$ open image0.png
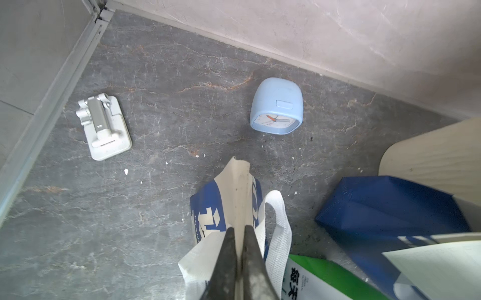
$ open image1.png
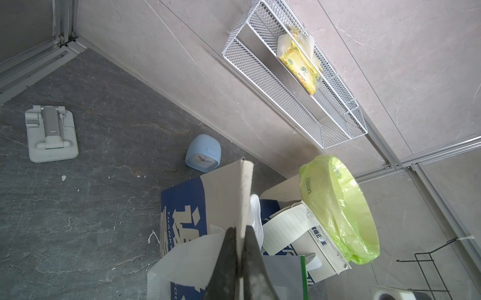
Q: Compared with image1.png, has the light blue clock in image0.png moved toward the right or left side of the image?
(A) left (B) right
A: B
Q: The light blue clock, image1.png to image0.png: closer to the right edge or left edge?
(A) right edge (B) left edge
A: A
